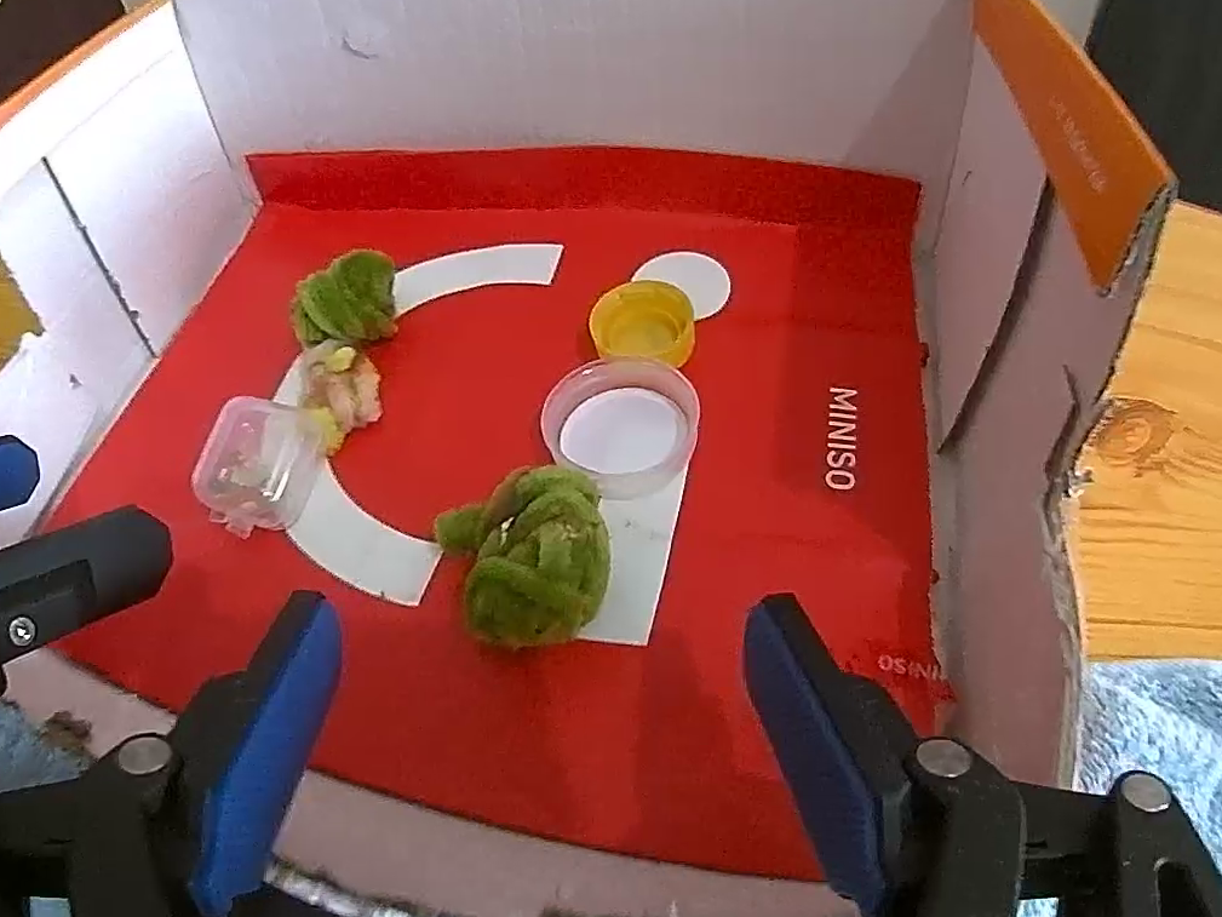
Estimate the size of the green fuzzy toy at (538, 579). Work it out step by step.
True size ≈ 3.7 cm
Edge pixels: (503, 480), (561, 641)
Apparent size = √((561 − 503)² + (641 − 480)²) = 171 px
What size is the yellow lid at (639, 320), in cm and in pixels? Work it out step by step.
True size ≈ 3.0 cm
Edge pixels: (591, 313), (694, 328)
Apparent size = √((694 − 591)² + (328 − 313)²) = 104 px
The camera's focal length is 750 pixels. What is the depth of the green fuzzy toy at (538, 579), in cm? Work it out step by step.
Depth = focal length × true size ÷ apparent size = 750 × 3.7 ÷ 171 = 16.2 cm
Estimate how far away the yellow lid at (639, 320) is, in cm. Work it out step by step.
Depth = focal length × true size ÷ apparent size = 750 × 3.0 ÷ 104 = 21.6 cm
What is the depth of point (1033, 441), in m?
0.12
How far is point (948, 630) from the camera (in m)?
0.14
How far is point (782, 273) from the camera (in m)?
0.23
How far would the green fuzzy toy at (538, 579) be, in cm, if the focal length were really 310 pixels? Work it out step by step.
Depth = focal length × true size ÷ apparent size = 310 × 3.7 ÷ 171 = 6.7 cm
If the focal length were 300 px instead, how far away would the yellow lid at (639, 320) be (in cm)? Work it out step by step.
Depth = focal length × true size ÷ apparent size = 300 × 3.0 ÷ 104 = 8.7 cm
